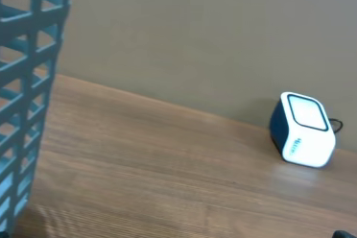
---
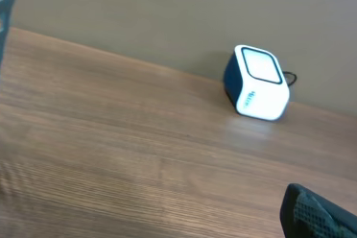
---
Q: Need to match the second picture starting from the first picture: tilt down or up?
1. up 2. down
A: 2.
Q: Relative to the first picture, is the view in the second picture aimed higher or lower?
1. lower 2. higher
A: 1.
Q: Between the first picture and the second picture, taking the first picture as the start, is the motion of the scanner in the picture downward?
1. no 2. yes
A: 1.
